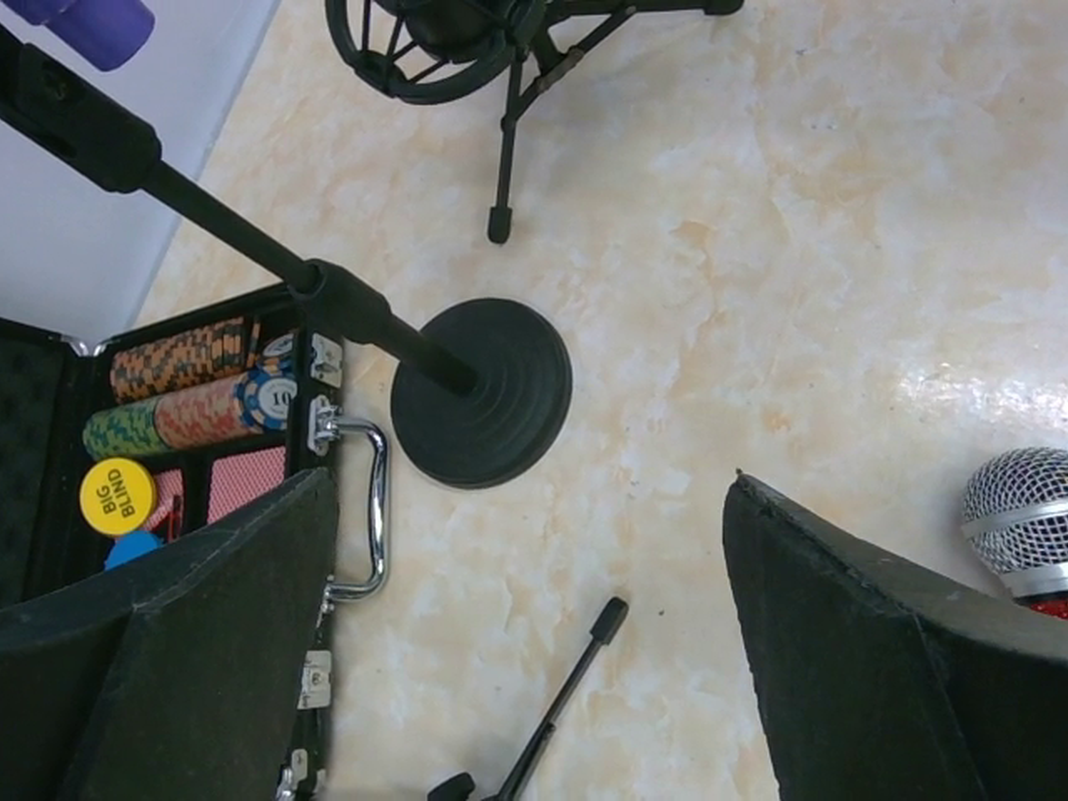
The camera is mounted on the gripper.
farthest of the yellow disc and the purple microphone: The yellow disc.
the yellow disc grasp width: 5 cm.
